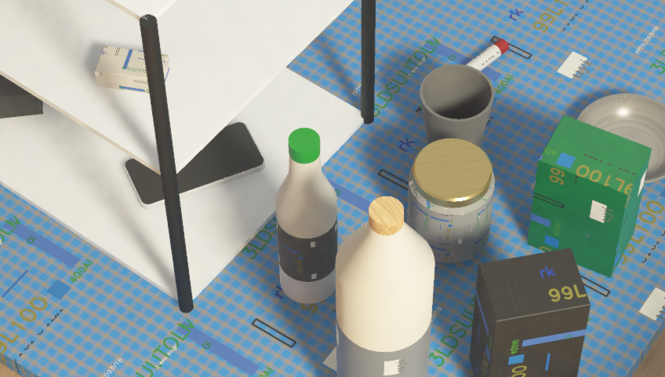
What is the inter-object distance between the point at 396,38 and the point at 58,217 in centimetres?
44.3

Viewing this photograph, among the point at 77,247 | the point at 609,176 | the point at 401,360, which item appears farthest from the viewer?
the point at 77,247

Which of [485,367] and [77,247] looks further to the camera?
[77,247]

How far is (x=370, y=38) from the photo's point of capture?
6.180ft

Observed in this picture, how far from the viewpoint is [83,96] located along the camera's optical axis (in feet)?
5.70

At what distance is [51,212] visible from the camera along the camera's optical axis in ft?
6.29

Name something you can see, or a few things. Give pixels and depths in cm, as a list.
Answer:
- box [125,69]: 172.6 cm
- cup [456,102]: 195.7 cm

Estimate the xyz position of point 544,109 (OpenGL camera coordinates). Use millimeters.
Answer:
(235, 87, -2006)

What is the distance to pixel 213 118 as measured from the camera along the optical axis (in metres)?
1.72

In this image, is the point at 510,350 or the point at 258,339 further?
the point at 258,339

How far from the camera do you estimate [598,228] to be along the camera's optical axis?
181.7 cm

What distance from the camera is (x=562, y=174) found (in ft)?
5.84

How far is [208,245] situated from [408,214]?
0.21m

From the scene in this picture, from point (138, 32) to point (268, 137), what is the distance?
24.7 centimetres

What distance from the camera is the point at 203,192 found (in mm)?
1932

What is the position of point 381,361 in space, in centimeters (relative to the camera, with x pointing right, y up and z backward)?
(4.5, -15.8, -165.1)

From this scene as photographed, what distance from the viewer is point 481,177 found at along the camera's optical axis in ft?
5.94

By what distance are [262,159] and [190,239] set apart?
4.90 inches
